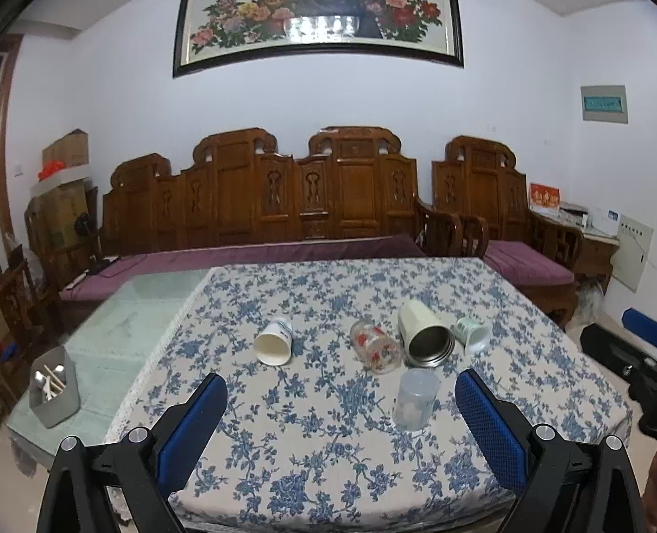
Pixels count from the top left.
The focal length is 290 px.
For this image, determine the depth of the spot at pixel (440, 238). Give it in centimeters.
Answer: 121.1
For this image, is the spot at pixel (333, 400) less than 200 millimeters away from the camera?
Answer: nope
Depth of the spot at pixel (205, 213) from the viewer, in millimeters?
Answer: 1582
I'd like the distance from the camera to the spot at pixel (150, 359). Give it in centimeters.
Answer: 50.7
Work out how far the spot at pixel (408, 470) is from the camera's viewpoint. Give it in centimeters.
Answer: 29.3
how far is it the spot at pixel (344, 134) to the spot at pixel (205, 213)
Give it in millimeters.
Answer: 928
